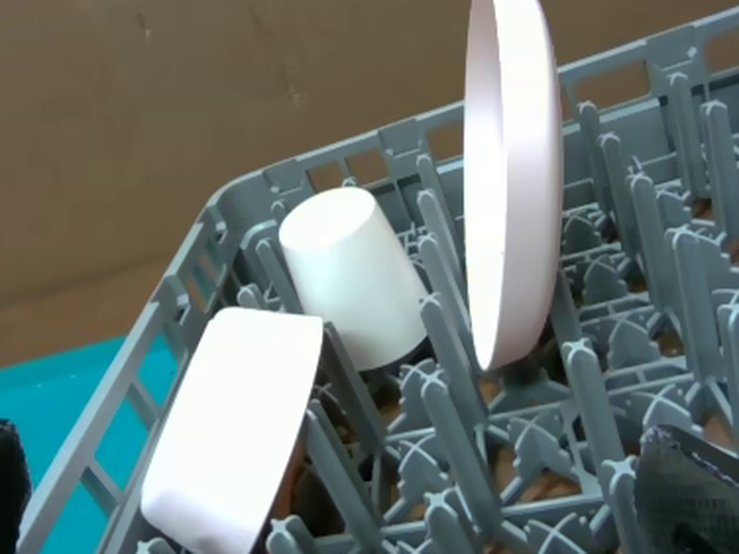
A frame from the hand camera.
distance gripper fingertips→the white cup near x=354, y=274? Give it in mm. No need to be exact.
approx. 234 mm
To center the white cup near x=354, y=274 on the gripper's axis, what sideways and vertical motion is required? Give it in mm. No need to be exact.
12 mm right, 89 mm down
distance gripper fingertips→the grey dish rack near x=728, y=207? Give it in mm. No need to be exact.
approx. 346 mm
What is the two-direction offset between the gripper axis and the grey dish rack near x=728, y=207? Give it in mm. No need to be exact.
222 mm right, 68 mm down
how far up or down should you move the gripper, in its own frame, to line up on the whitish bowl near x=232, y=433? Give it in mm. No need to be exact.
105 mm down
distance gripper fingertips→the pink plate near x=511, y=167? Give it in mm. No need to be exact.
approx. 141 mm
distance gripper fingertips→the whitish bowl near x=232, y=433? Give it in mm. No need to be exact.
approx. 162 mm
